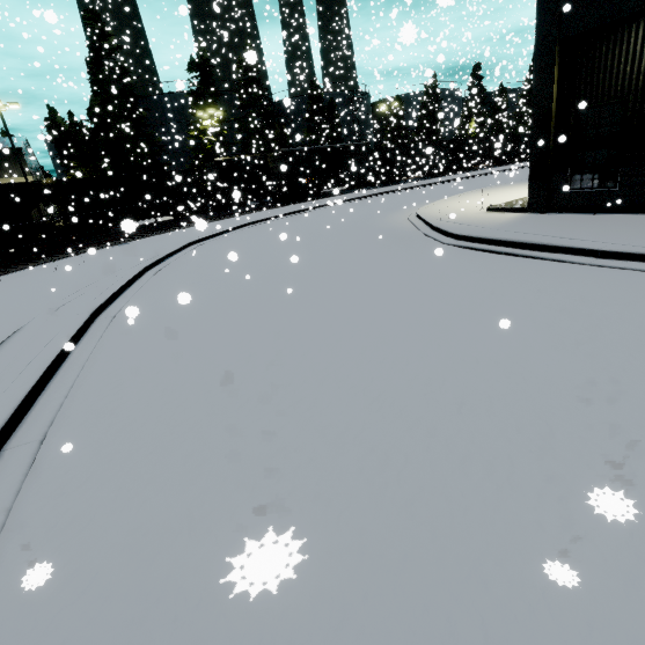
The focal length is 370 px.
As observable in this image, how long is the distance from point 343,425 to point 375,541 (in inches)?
54.6

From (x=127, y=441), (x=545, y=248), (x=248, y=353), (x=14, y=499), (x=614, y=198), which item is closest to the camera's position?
(x=14, y=499)

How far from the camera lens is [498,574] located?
2.43m

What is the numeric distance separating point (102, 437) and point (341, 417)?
2.86 metres

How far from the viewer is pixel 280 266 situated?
463 inches

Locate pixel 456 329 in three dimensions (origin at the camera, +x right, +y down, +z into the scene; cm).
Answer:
(214, 10, 581)

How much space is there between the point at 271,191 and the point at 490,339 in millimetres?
34533

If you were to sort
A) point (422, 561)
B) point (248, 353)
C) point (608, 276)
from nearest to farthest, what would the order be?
point (422, 561), point (248, 353), point (608, 276)

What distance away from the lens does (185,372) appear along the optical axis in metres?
5.81

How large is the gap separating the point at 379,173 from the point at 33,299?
36.4 meters

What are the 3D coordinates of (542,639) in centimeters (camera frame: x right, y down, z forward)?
(123, 176, 209)

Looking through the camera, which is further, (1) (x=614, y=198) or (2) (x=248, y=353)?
(1) (x=614, y=198)

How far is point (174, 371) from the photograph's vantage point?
19.4ft

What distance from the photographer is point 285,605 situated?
8.18 feet

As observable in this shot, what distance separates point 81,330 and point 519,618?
8.73 m

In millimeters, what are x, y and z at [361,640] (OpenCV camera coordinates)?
(235, 1855, 2238)

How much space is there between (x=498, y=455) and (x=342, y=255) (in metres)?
9.43

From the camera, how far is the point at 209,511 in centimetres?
329

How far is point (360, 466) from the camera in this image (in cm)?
349

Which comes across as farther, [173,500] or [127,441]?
[127,441]

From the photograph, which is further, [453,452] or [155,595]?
[453,452]

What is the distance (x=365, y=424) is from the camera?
4.03 m

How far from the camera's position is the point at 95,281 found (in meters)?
12.1
